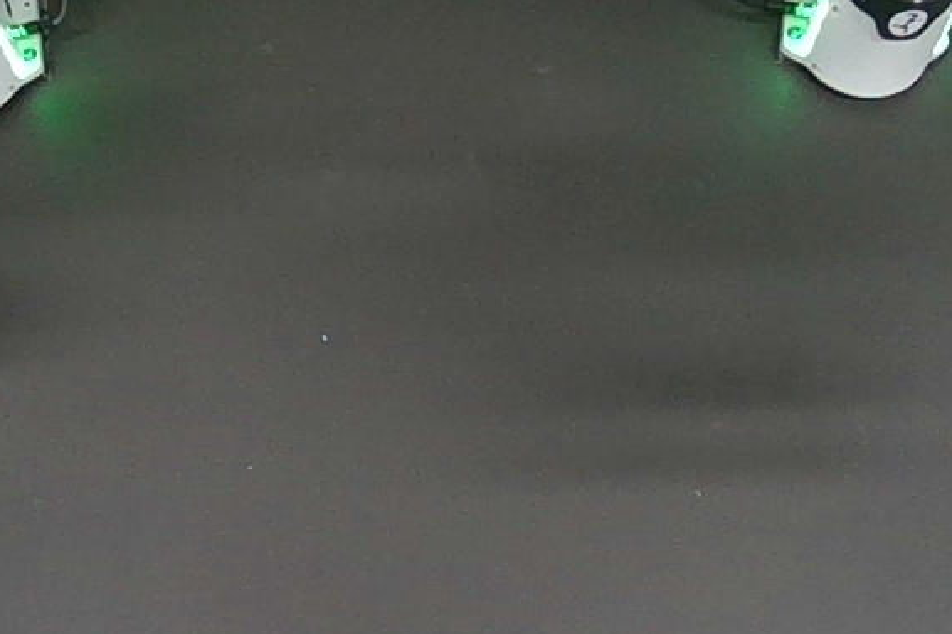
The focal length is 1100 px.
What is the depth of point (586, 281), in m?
1.16
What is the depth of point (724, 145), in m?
1.21
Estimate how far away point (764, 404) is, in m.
1.11
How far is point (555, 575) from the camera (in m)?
1.05
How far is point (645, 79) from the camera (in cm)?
124.7
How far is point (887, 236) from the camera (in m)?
1.17
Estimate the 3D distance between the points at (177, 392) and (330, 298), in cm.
19.0
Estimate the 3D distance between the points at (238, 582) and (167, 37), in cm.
66.3
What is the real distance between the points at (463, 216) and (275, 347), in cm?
25.2
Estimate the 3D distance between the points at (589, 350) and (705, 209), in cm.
21.3
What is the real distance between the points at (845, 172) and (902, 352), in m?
0.22
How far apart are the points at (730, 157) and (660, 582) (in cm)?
48.7
